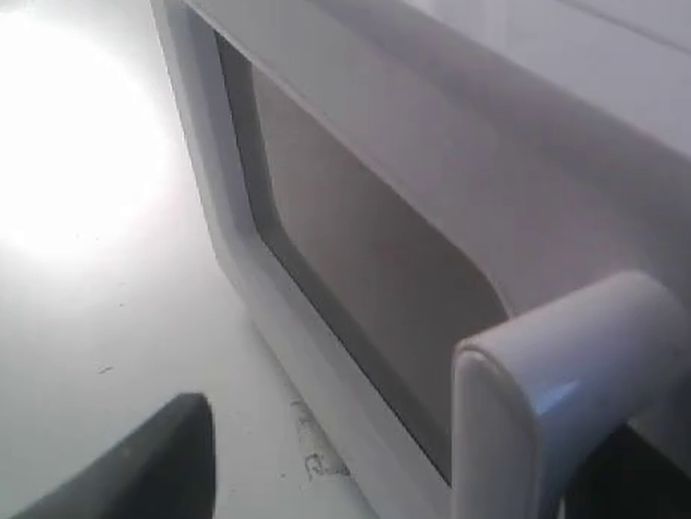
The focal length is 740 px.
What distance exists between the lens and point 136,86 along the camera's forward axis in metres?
0.692

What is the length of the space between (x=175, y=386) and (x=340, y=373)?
132 mm

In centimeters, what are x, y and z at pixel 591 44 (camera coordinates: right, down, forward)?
(4.2, -3.6, 12.3)

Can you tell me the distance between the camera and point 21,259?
504 millimetres

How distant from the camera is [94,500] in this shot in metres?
0.080

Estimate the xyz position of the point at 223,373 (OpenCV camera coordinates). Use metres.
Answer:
(-0.067, 0.062, 0.410)

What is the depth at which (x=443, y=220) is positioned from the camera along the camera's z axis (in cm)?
16.2

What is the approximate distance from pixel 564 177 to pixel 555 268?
1.8 centimetres

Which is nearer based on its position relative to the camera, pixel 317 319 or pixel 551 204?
pixel 551 204

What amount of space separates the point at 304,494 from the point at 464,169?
0.241 meters

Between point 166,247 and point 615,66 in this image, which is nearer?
point 615,66

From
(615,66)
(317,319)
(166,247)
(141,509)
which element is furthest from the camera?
(166,247)

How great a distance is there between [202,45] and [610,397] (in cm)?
27.1

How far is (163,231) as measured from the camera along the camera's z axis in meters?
0.513

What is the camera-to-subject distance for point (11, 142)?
0.629 m

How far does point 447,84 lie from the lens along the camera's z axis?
142mm

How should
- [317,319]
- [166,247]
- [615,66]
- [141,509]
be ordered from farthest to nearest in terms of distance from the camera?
[166,247]
[317,319]
[615,66]
[141,509]

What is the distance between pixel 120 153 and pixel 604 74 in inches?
21.04

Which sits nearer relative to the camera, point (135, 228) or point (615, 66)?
point (615, 66)

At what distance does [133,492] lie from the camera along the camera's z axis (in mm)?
82

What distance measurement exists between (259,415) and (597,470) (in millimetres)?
295

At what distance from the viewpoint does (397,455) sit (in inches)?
10.68

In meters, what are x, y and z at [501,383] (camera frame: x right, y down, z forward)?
(0.021, 0.017, 0.100)
